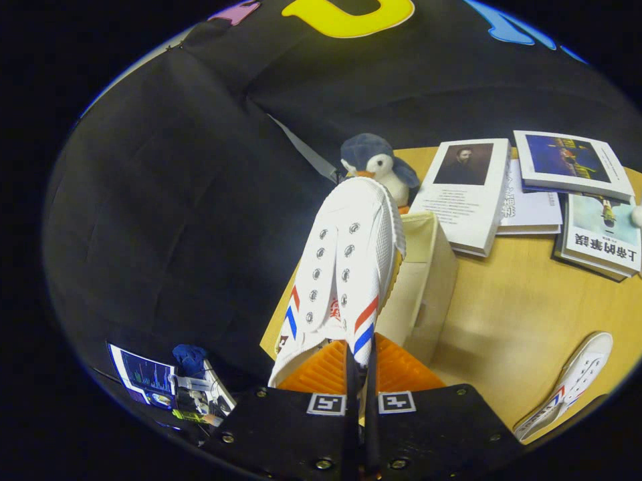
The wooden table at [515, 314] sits 9 inches from the camera.
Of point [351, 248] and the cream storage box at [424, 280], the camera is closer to point [351, 248].
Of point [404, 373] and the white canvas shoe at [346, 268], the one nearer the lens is point [404, 373].
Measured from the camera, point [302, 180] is 42 inches away.
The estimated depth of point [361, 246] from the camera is 5 inches.
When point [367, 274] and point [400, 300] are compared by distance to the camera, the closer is point [367, 274].
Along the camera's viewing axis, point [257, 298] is 42 inches out.
